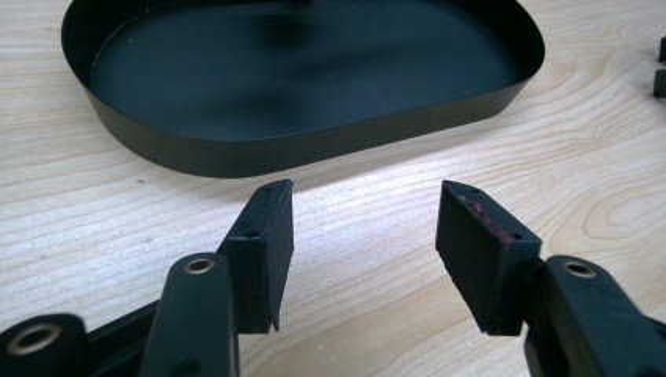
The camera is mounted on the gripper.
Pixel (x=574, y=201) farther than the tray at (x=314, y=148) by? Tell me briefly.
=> 3.5 centimeters behind.
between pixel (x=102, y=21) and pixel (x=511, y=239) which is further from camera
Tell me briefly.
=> My answer is pixel (x=102, y=21).
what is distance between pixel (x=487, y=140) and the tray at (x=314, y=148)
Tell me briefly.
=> I'd say 11.9 centimeters.
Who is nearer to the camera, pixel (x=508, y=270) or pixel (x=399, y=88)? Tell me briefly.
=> Pixel (x=508, y=270) is closer to the camera.
